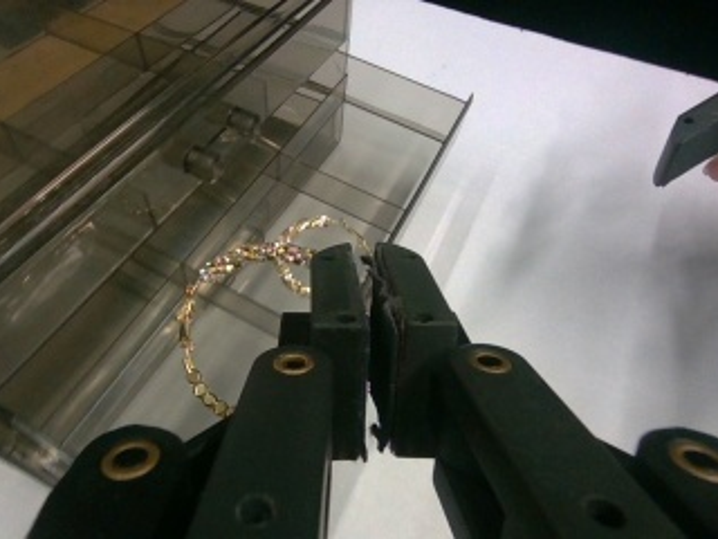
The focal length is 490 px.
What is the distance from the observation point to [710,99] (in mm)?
184

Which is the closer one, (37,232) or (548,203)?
(37,232)

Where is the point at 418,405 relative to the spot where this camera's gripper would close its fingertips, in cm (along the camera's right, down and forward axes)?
(1.0, 1.5, -3.3)

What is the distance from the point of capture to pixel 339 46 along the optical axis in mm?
240

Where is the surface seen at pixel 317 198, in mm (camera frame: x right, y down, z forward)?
(-24, -40, 275)

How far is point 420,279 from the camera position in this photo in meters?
0.091

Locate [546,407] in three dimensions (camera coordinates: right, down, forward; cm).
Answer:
(2.4, 1.8, 6.4)

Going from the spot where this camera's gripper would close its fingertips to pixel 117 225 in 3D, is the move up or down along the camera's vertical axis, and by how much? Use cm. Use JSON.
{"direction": "up", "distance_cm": 2.1}

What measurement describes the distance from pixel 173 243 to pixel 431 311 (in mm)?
124

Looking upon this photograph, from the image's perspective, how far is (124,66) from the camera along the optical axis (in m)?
0.215

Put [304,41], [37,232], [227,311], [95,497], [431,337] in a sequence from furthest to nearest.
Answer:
[227,311], [304,41], [37,232], [431,337], [95,497]

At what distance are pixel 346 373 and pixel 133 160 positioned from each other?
0.105 meters

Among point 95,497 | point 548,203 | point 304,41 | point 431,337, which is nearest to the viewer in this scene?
point 95,497

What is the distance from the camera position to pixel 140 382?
0.203m

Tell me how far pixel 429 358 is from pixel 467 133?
0.275 metres

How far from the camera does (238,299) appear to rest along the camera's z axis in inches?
9.18

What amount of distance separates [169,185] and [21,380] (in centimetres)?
7.4

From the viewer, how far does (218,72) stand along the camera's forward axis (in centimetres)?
16.7

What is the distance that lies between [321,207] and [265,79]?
9.3 centimetres

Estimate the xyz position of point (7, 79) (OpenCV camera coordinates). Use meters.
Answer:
(-0.162, -0.088, 0.210)

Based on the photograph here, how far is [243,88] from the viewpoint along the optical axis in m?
0.178

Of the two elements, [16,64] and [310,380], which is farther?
[16,64]

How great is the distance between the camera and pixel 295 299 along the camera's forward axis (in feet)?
0.776

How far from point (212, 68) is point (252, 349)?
120 mm

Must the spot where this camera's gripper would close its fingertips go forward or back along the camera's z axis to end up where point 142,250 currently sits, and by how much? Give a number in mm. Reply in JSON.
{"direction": "forward", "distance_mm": 45}

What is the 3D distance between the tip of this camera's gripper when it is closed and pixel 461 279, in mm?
152
